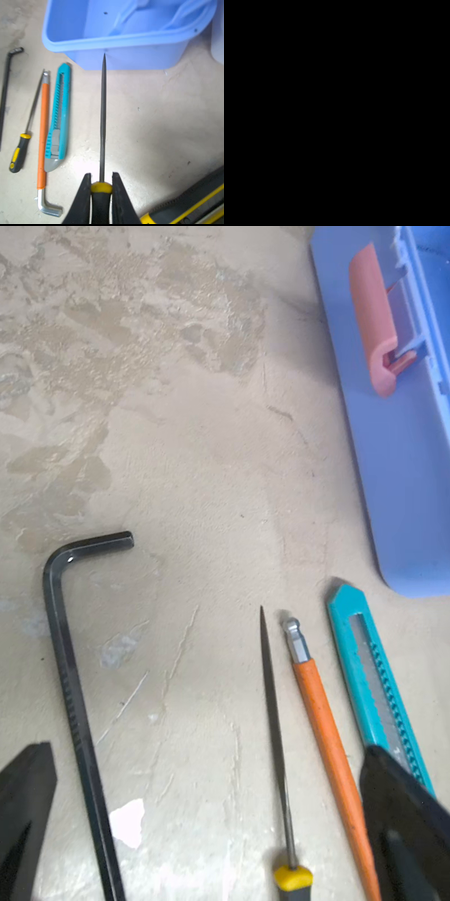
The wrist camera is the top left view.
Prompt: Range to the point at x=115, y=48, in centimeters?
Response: Approx. 12 cm

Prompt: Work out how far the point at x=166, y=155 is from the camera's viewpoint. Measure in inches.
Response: Approx. 6 in

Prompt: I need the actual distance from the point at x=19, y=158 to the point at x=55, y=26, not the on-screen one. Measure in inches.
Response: Approx. 8 in

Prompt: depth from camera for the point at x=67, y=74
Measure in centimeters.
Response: Approx. 20 cm

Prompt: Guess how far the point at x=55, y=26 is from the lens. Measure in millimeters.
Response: Approx. 145 mm

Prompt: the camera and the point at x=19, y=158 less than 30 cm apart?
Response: Yes

